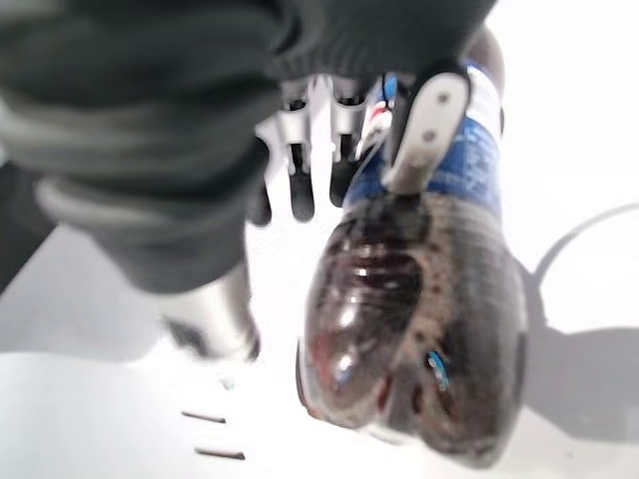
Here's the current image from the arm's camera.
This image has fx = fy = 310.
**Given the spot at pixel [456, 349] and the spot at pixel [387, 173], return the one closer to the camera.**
The spot at pixel [456, 349].

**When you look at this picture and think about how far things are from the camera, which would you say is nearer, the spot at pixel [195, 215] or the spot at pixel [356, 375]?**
The spot at pixel [195, 215].

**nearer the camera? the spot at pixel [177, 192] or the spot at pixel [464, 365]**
The spot at pixel [177, 192].

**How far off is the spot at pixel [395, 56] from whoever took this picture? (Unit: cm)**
7.0 cm.

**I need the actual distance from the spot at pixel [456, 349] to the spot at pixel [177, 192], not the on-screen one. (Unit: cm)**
7.9 cm.

